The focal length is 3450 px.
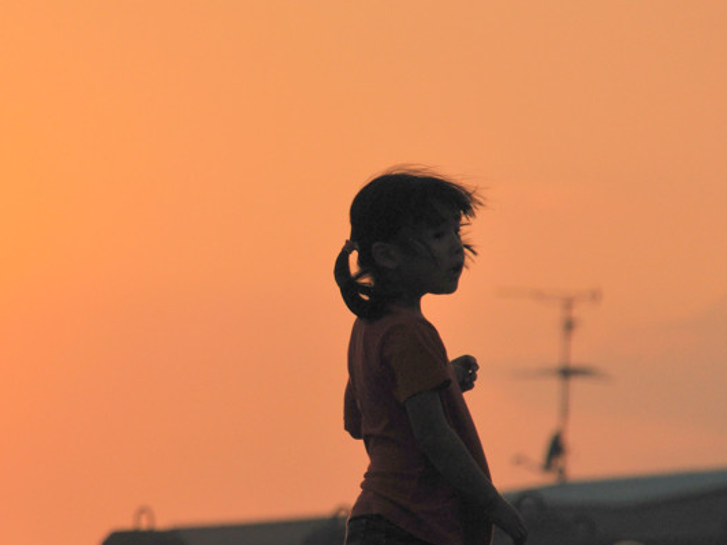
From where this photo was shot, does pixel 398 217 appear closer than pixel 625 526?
Yes

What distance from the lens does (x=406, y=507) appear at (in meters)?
8.97

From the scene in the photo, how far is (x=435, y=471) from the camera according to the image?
9.06 m

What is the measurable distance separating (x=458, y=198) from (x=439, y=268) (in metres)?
0.22

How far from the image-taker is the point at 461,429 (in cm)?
912

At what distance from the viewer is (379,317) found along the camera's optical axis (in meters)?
9.33

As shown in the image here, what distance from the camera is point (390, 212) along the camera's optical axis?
9.38 meters

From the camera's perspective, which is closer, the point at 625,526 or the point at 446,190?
the point at 446,190

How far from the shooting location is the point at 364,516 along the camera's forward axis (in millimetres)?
9103

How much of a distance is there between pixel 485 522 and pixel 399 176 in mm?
1039

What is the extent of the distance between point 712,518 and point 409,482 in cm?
5713

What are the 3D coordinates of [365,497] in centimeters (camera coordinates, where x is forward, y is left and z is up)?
(921, -1, -60)

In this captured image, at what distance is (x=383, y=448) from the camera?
30.2 ft

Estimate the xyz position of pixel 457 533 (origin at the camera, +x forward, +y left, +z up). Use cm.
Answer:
(900, -24, -68)

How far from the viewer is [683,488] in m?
73.7

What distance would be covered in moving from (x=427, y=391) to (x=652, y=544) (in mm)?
12229

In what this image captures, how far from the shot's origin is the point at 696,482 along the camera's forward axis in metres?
76.3

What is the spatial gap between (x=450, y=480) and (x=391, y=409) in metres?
0.44

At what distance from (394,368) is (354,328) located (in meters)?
0.70

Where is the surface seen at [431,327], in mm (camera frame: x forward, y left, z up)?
(9149, -179, -145)
